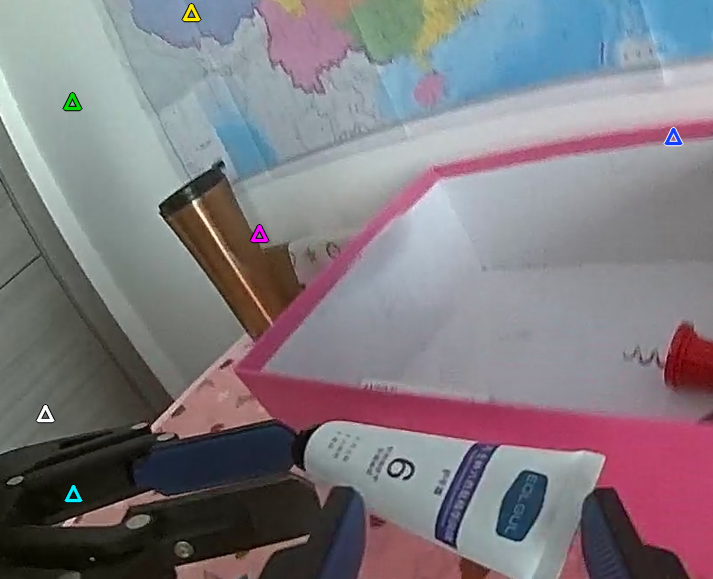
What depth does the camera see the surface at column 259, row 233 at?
77.4 centimetres
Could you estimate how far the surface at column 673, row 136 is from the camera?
29.5 centimetres
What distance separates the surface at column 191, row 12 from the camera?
58.9 centimetres
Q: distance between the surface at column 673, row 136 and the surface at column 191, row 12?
55.6 centimetres
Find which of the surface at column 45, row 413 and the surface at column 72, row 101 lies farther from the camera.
the surface at column 45, row 413
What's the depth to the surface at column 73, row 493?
17.0 centimetres
